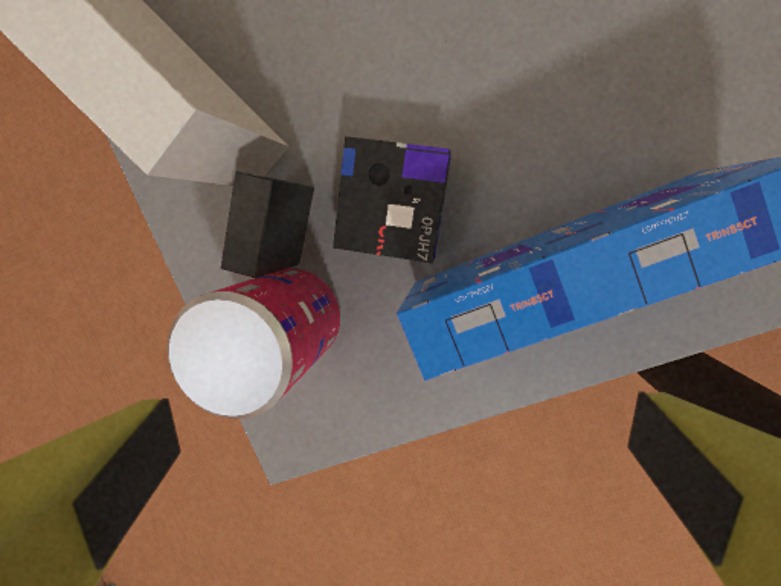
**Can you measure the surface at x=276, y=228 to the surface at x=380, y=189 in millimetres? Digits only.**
70

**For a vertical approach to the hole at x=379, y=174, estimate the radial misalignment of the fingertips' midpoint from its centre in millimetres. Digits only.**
80

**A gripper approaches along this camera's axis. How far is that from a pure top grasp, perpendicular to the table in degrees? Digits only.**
13

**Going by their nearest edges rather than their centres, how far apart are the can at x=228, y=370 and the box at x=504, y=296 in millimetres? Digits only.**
61

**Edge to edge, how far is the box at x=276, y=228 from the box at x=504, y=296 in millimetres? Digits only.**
90

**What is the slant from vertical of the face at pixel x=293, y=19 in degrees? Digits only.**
90

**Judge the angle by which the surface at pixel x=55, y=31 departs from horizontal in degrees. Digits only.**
0

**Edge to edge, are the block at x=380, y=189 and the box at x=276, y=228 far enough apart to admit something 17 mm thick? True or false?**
true

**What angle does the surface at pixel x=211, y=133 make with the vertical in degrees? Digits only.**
0

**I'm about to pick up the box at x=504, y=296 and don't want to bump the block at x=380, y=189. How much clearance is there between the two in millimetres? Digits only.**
11

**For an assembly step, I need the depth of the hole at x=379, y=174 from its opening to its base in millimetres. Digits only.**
6

